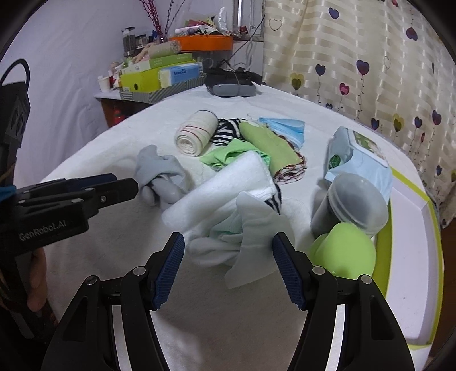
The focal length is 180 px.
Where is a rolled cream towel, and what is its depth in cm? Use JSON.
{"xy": [195, 134], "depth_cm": 22.4}
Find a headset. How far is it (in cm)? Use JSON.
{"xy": [234, 86], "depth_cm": 41.1}
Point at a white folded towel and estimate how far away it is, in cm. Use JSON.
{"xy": [228, 185], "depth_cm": 14.3}
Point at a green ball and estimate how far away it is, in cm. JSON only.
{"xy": [342, 251], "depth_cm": 9.3}
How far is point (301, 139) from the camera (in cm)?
26.3
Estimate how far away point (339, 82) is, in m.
0.474
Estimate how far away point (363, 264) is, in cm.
8.5
